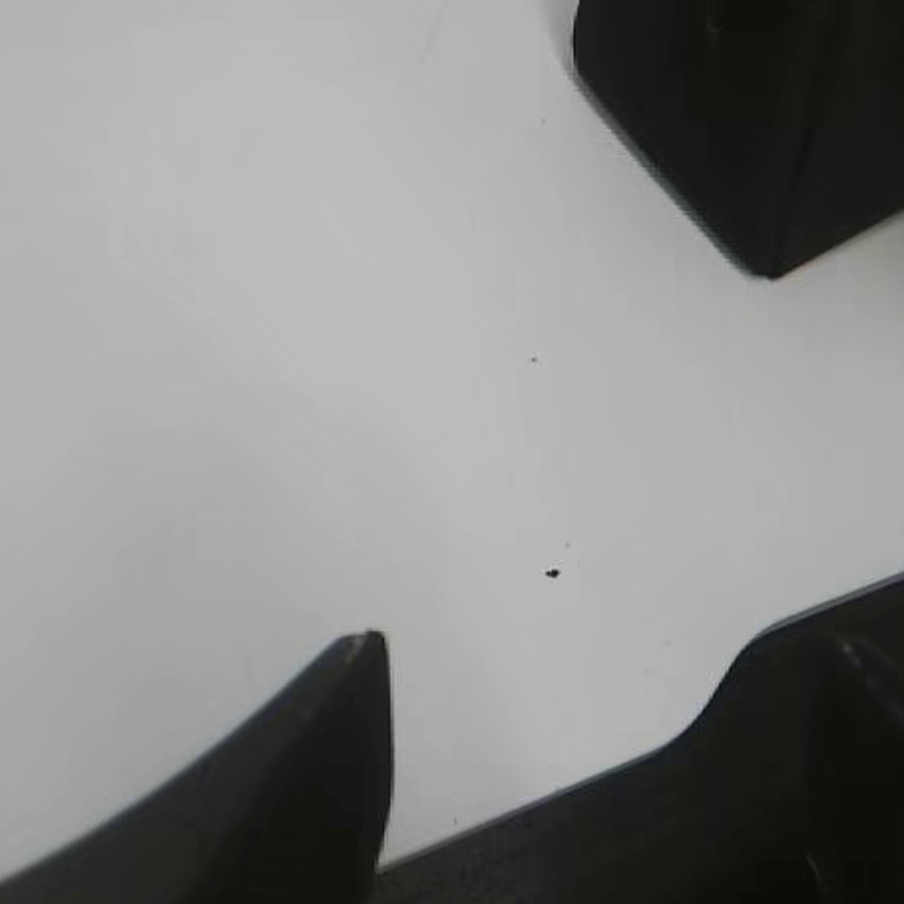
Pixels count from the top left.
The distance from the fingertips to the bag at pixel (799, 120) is 11.6 inches.
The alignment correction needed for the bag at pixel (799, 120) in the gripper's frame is 3.0 inches right and 2.1 inches up.
